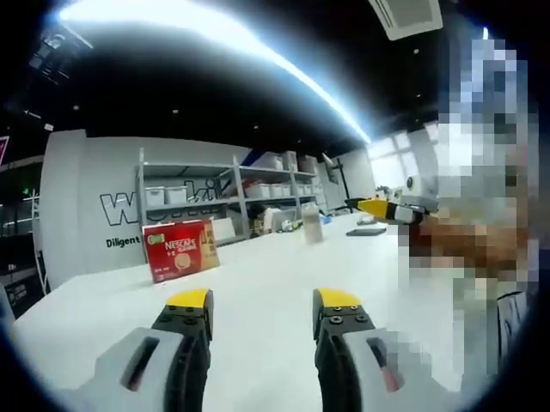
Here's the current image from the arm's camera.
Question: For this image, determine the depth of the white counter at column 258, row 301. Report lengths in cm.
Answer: 27.8 centimetres

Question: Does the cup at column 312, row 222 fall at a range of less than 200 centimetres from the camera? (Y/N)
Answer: Y

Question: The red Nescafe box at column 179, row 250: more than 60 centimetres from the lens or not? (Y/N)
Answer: N

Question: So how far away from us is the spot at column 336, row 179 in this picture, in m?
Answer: 2.187 metres

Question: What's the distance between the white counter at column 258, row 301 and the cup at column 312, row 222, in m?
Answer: 0.480 metres

